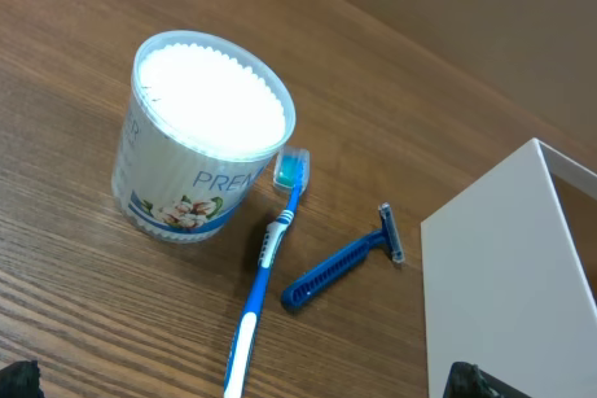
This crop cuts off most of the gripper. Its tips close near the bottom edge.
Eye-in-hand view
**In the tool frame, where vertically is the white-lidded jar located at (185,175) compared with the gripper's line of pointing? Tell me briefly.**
Approximately 1.2 cm up.

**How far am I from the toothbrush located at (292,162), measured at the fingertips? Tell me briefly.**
It's 23.0 cm.

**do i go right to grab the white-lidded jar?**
nope

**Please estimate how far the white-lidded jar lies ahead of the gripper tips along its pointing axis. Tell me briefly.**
Close to 11.3 cm.

